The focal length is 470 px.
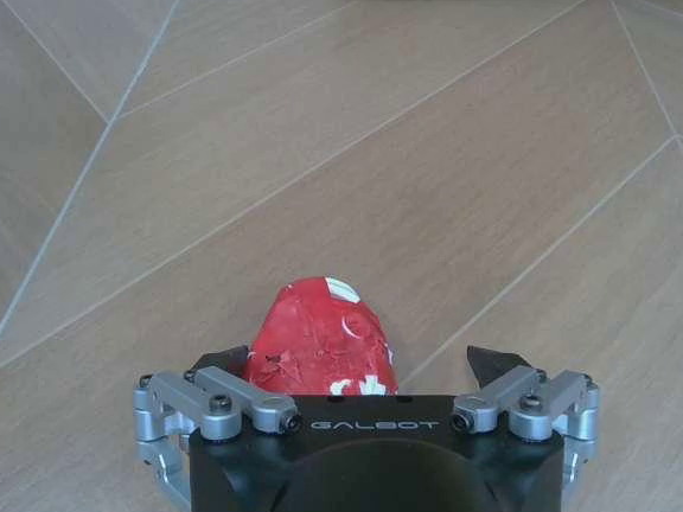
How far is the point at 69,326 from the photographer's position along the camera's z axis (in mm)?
248

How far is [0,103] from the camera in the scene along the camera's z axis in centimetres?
35.5

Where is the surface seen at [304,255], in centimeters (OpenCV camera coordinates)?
(-2.2, 0.0, 26.9)

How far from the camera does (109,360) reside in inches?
9.32

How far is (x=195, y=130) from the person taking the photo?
0.33 meters

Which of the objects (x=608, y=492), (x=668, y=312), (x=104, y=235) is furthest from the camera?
(x=104, y=235)

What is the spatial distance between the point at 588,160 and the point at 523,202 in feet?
0.20

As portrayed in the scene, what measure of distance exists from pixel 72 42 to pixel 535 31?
39.8 cm

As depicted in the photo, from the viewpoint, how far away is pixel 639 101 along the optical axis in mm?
332

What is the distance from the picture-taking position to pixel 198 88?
0.36 m

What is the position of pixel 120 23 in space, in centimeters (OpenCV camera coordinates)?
(-20.1, -21.3, 41.4)

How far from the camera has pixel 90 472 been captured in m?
0.21

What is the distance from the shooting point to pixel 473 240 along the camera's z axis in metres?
0.27

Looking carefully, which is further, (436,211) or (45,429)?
(436,211)

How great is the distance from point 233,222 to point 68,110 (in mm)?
180

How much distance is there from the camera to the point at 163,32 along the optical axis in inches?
15.87

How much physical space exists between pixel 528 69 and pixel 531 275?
18.8 centimetres

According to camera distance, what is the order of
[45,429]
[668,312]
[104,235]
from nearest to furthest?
[45,429], [668,312], [104,235]

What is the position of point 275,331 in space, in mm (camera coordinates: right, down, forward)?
(-30, 34, 212)

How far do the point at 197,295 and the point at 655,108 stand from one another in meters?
0.34

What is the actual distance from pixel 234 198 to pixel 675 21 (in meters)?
0.39

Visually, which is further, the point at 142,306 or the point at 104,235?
the point at 104,235

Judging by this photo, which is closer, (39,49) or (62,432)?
(62,432)
